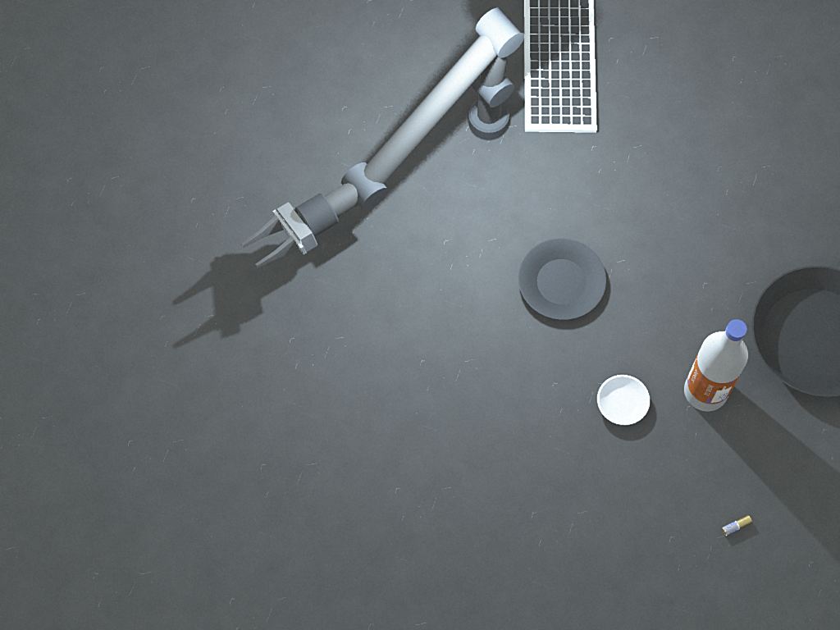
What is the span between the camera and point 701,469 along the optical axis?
2.691m

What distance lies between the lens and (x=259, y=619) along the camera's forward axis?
8.552ft

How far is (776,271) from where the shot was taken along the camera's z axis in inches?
111.04

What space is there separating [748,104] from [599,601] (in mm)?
970

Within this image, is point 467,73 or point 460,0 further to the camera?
point 460,0

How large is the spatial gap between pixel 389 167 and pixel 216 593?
0.768m

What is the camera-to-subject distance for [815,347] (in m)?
2.764

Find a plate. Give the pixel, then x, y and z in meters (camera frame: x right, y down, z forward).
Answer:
(562,279), at (0.251, -0.063, 2.815)

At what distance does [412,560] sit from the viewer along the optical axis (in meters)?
2.640

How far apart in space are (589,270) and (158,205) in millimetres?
782

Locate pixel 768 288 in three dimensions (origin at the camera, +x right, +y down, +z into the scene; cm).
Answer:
(60.3, -4.6, 276.2)

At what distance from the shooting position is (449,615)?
260.6 cm

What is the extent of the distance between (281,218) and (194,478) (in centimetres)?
46.6

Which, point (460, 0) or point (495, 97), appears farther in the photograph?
point (460, 0)

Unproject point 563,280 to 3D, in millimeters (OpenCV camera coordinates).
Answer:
(254, -60, 2814)

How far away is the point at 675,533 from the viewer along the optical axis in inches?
104.41

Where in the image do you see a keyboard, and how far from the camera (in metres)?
(559, 66), 2.958 metres

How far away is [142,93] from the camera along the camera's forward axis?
2962 mm
